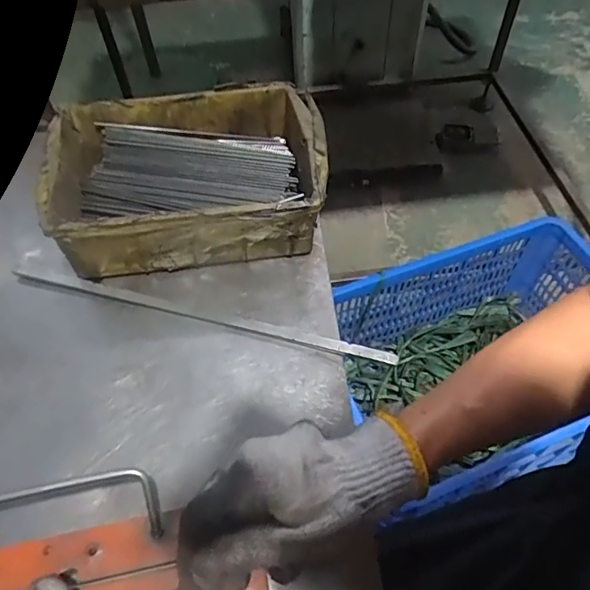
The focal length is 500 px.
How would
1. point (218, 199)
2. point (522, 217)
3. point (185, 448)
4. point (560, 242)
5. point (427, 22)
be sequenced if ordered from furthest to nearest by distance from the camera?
point (427, 22)
point (522, 217)
point (560, 242)
point (218, 199)
point (185, 448)

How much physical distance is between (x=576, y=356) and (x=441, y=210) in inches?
44.42

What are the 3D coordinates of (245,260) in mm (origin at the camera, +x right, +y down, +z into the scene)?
(-48, -33, 481)

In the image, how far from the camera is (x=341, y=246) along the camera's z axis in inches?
53.23

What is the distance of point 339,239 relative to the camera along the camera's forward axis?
1370mm

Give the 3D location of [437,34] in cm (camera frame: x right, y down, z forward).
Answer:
(49.3, -90.2, 173.5)

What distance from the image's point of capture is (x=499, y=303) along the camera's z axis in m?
1.198

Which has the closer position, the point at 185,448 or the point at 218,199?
the point at 185,448

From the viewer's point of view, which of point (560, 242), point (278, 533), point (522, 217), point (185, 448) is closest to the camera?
point (278, 533)

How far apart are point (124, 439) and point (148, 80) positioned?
1.766 meters

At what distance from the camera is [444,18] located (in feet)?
5.697

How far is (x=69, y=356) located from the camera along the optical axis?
1.389ft

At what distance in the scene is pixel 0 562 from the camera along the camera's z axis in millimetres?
330

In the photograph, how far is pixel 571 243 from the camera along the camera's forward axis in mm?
1030

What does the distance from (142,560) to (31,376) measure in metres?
0.180

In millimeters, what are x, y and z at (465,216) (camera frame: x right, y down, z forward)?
(479, -222, 1413)

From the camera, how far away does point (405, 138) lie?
146.2cm

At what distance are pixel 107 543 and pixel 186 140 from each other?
14.97 inches

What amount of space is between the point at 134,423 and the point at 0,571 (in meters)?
0.123

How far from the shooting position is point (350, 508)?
26.9 cm

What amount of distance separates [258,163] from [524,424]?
1.141 ft
